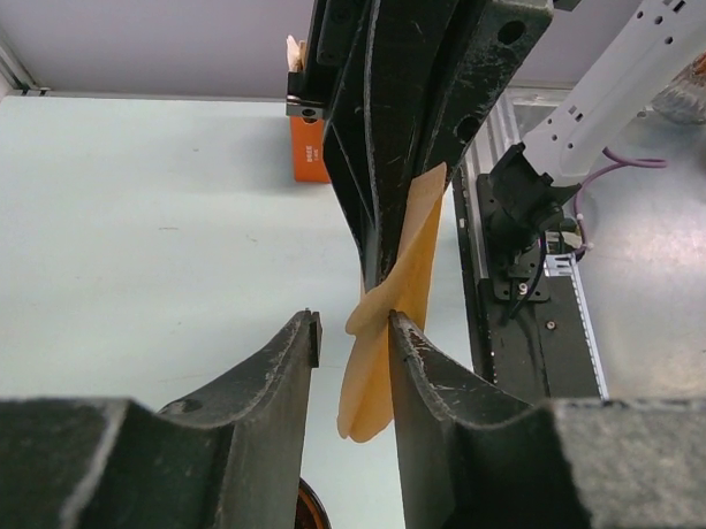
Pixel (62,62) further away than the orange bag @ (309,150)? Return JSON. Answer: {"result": true}
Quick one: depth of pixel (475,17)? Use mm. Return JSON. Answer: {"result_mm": 127}
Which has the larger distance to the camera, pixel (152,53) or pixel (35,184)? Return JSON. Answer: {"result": "pixel (152,53)"}
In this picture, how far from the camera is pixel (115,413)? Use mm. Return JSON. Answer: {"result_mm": 36}
